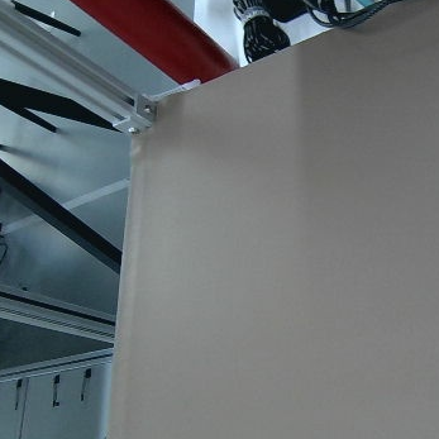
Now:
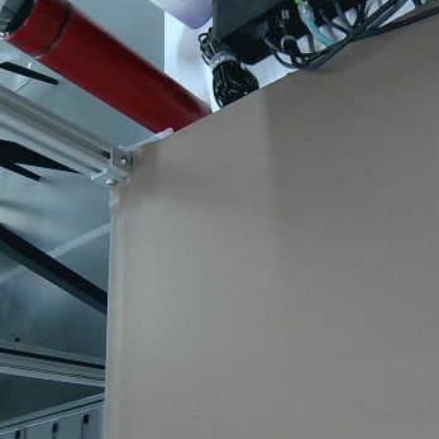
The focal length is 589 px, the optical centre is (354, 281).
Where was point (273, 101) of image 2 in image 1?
[305, 59]
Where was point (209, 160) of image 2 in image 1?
[235, 115]
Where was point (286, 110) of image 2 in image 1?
[318, 69]
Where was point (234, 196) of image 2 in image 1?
[258, 154]
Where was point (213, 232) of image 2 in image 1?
[234, 188]
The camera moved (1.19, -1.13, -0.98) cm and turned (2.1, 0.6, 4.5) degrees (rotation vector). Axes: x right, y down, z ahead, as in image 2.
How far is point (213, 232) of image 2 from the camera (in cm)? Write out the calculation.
Match in image 1: (234, 188)
Lens distortion: small
With the camera's turn undone = (234, 188) rotated by (-2.1, -0.6, -4.5) degrees = (222, 220)
Parallax in y = 220 - 232 = -12 px
Pixels from centre = 220 - 281 = -61 px
Depth = (focal length * move down - pixels from centre * move ahead) / parallax = (589 * (-1.13) - (-61) * (-0.98)) / (-12) = (-665.57 - 59.78) / (-12) = -725.35 / (-12) = 60.4 cm
